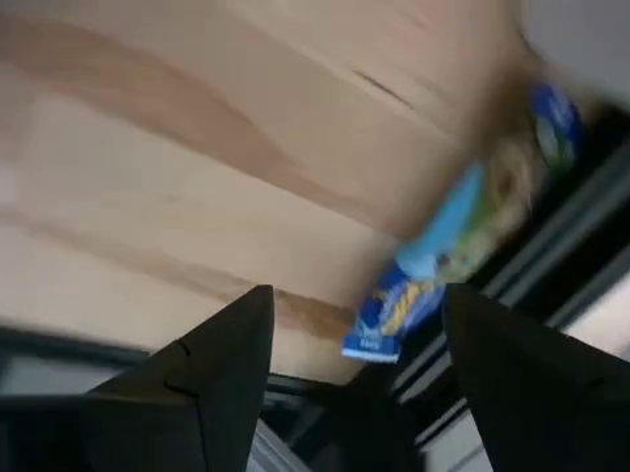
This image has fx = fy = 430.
**please estimate depth for the blurred blue-and-tan bar near column 462, row 249
(in cm) A rough figure will do.**
19 cm

**Find the distance between pixel column 250, row 255 and the camera. (in cm) A rough figure will do.**
17 cm

**Calculate the distance from the blurred blue-and-tan bar near column 462, row 249 to pixel column 607, row 165. (in cm) A rough figure will do.**
7 cm

**Quick one: depth of pixel column 289, row 354 (cm)? A rough figure will do.**
22 cm

**how far away is pixel column 454, row 248 from the camera in this shot
(in cm) A rough figure will do.**
19 cm

**How far is pixel column 607, row 165 from where the picture was taken (cm)? A rough figure will do.**
17 cm

**Distance from camera: which is greater, pixel column 439, row 171 or pixel column 206, row 131?**
pixel column 439, row 171

**the depth at pixel column 231, row 161 (cm)? A rough figure will do.**
15 cm

